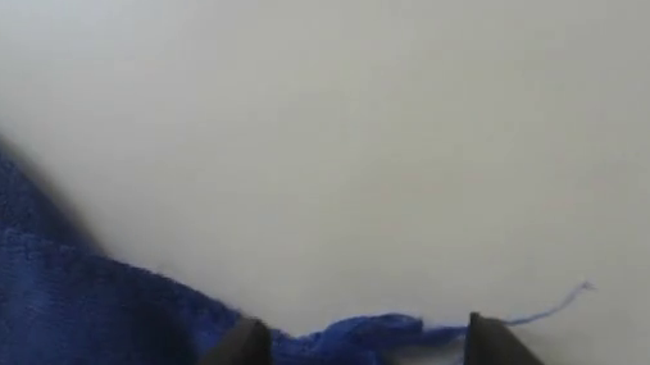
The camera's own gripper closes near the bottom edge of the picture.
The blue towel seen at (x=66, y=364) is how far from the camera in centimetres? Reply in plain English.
Roughly 13.9 centimetres from the viewpoint.

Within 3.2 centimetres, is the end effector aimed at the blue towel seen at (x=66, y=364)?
No

